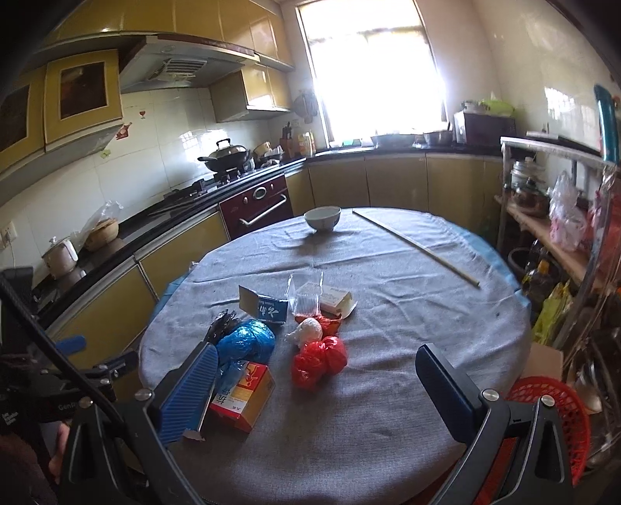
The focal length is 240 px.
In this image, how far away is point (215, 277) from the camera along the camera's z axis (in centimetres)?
61.7

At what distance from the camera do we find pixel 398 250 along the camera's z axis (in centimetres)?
55.6

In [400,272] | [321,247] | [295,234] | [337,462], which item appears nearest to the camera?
[337,462]

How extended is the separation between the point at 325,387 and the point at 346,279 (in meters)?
0.26

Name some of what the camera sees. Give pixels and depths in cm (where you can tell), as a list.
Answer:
- red bag (320,359): 27.9 cm
- red basket (580,424)
- worktop (388,389): 26.5 cm

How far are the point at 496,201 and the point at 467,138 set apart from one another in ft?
1.62

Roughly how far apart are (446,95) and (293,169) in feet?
5.08

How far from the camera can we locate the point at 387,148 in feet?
4.75

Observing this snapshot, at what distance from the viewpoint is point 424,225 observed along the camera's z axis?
0.65m

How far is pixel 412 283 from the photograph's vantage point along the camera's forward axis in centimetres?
43.5

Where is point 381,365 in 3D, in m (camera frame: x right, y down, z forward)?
(0.091, 0.124, 0.299)

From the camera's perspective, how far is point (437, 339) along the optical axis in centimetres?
31.0

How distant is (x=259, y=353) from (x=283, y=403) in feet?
0.24

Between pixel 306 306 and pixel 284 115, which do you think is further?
pixel 284 115

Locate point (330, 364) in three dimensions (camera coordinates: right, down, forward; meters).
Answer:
(0.019, 0.111, 0.280)

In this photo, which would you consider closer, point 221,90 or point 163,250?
point 163,250

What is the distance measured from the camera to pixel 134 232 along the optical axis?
0.71 metres

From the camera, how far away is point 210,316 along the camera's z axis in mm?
467
